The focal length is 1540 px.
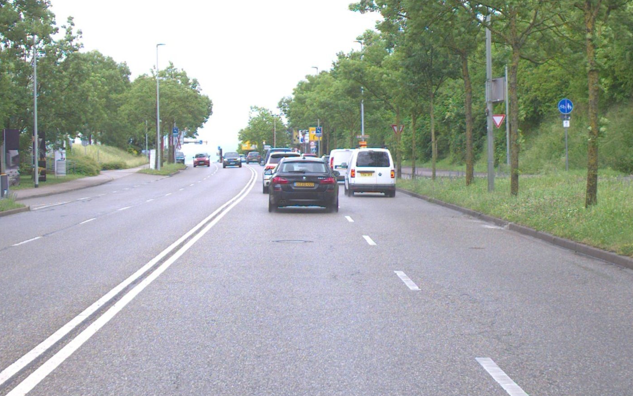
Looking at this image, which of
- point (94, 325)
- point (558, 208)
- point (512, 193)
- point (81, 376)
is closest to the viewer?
point (81, 376)

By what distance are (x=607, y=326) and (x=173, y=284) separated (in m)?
6.07

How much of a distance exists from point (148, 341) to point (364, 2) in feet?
123

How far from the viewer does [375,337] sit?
13099mm

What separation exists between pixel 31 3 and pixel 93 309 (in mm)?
25123

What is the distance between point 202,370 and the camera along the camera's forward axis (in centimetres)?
1099

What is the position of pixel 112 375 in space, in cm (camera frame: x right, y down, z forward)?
(-142, 123, 1074)

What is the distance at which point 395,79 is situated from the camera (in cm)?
6738

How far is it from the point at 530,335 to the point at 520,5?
94.3 ft

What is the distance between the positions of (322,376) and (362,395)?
965 mm

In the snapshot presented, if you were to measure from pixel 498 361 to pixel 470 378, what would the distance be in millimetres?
1046

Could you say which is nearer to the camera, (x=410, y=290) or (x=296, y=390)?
(x=296, y=390)

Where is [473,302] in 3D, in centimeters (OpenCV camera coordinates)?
(165, 110, 1629)

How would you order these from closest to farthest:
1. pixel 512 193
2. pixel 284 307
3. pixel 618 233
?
pixel 284 307 < pixel 618 233 < pixel 512 193

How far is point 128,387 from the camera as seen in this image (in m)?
10.2

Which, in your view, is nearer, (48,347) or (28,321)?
(48,347)

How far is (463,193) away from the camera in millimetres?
47697

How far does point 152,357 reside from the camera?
1173 centimetres

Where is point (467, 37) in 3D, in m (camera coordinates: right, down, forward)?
(4.92, -5.20, 50.22)

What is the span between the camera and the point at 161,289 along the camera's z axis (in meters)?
17.8

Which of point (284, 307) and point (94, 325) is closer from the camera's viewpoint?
point (94, 325)

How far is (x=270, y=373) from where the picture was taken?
10.9 m

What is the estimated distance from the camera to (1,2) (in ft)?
123
